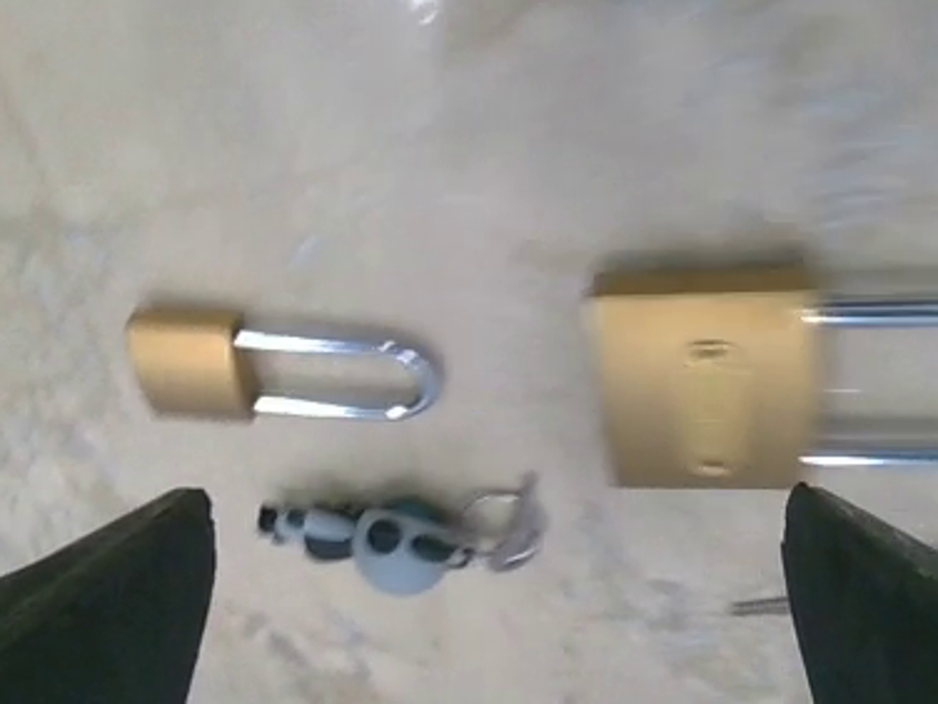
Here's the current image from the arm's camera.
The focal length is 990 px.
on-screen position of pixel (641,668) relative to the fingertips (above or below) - below
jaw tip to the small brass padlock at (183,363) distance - 123 mm
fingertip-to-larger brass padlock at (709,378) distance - 76 mm
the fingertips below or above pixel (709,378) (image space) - below
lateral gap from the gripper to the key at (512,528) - 4 mm right
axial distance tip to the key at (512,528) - 63 mm
